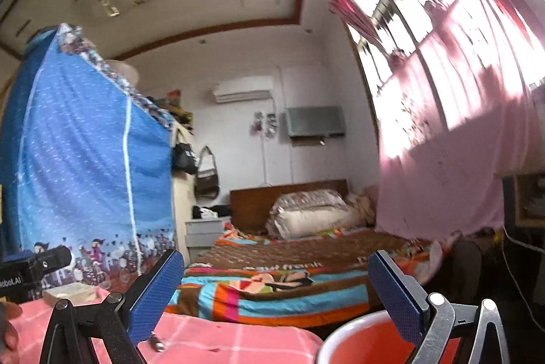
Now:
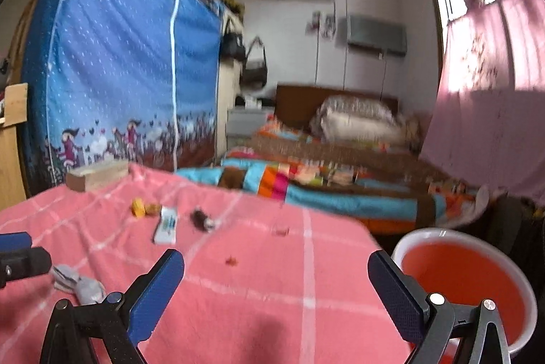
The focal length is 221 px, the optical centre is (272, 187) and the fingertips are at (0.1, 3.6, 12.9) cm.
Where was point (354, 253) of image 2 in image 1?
[278, 358]
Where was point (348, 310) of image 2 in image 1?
out of view
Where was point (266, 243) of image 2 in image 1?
[201, 358]
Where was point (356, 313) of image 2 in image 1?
out of view
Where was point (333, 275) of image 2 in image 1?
out of view
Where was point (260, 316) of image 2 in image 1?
out of view
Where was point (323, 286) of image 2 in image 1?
out of view
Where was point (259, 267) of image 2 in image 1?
out of view
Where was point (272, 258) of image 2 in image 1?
out of view
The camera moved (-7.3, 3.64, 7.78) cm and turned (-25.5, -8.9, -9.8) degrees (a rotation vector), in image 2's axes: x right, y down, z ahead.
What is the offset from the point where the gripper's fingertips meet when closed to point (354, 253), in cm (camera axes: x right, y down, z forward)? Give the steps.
Match in image 1: (278, 358)
Lens distortion: too large to triangulate
Depth ~ 22.3 cm
Right of the camera ~ 9.0 cm
Down from the camera ~ 7.2 cm
Offset = (right, down, depth) - fingertips = (9.0, 7.2, 22.3) - (0.1, 3.6, 12.9) = (8.9, 3.6, 9.4) cm
Between the fingers? no
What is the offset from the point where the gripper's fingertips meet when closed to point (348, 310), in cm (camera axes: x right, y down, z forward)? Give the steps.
Match in image 1: out of view, so can't triangulate
Depth ~ 14.3 cm
Right of the camera ~ 5.8 cm
Down from the camera ~ 9.4 cm
Offset = (right, down, depth) - fingertips = (5.8, 9.4, 14.3) - (0.1, 3.6, 12.9) = (5.7, 5.8, 1.4) cm
Between the fingers? no
